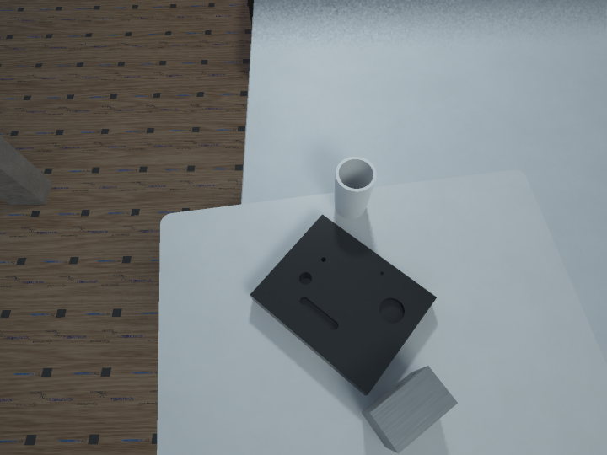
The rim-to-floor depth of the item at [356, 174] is 9.1 centimetres.
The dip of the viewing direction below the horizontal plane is 65°.
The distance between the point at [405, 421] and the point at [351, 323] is 13.8 centimetres.
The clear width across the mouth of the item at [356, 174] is 4.8 centimetres.
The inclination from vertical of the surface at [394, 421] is 90°.
